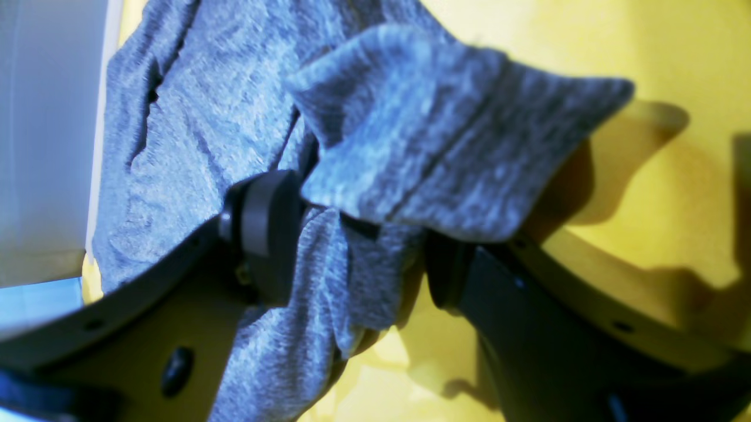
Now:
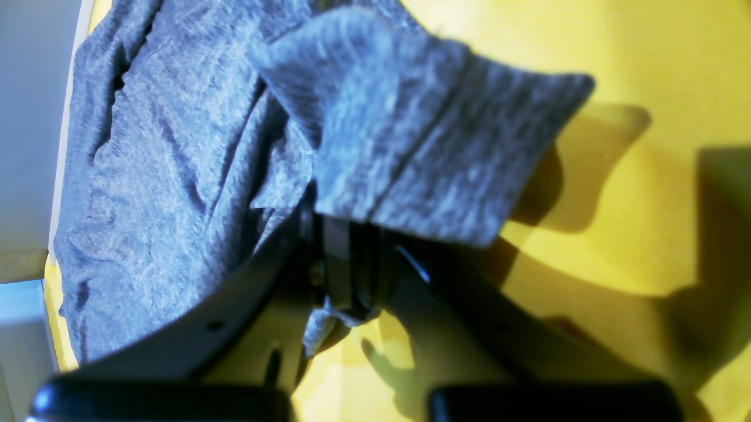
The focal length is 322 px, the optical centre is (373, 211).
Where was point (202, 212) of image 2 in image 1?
hidden
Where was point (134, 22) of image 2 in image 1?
[167, 38]
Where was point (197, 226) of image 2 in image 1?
hidden
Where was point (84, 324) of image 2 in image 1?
hidden
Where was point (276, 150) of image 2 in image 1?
[311, 169]
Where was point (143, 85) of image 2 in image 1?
[176, 98]
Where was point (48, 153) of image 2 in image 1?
[84, 159]
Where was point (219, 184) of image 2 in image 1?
hidden
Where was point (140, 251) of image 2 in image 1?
hidden
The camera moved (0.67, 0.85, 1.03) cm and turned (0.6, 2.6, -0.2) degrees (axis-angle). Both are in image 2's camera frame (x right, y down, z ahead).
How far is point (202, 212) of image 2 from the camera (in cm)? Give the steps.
In image 1: hidden, so can't triangulate
Estimated depth ≈ 19.4 cm
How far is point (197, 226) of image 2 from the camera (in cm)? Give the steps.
In image 1: hidden, so can't triangulate
Estimated depth ≈ 19.8 cm
